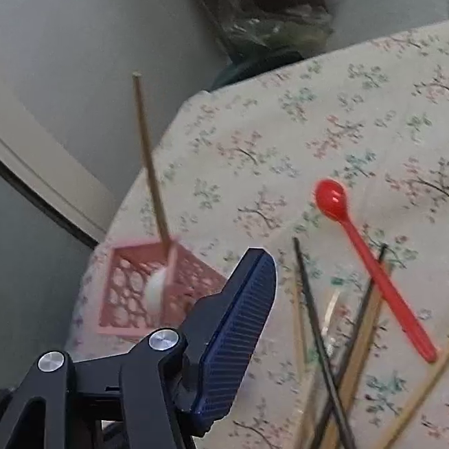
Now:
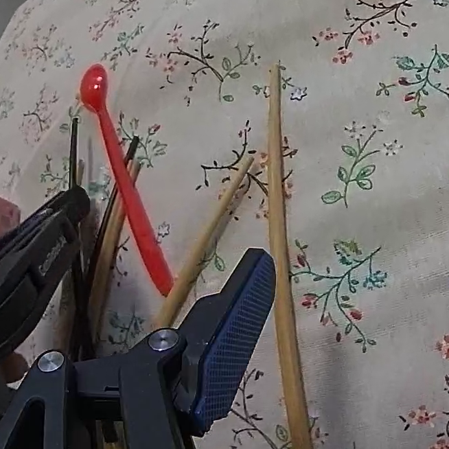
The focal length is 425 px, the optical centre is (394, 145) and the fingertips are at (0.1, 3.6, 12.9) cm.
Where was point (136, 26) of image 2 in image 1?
[366, 152]
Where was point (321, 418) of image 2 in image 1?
out of view
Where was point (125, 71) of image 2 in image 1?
[366, 190]
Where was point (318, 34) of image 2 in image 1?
out of view
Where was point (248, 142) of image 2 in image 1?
out of view
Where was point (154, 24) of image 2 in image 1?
[385, 154]
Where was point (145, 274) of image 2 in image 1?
[408, 346]
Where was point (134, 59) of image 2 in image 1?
[373, 181]
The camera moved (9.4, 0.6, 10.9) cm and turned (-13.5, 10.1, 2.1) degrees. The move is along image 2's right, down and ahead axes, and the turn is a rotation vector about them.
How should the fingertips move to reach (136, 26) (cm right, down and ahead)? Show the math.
Match in image 1: (366, 152)
Lens distortion: too large to triangulate
Depth by eye ≈ 26.2 cm
Right of the camera ≈ -19.0 cm
Down from the camera ≈ -8.8 cm
Offset = (right, down, depth) − fingertips = (-19.0, -8.8, 26.2) − (0.1, 3.6, 12.9) = (-19.1, -12.4, 13.3) cm
If I closed now, would that point be between the fingertips? no
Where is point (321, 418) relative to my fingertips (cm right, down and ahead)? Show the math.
Match in image 1: out of view, so can't triangulate
Depth by eye ≈ 15.2 cm
Right of the camera ≈ -3.1 cm
Down from the camera ≈ 11.7 cm
Offset = (right, down, depth) − fingertips = (-3.1, 11.7, 15.2) − (0.1, 3.6, 12.9) = (-3.2, 8.1, 2.3) cm
If I closed now, would that point be between the fingertips? no
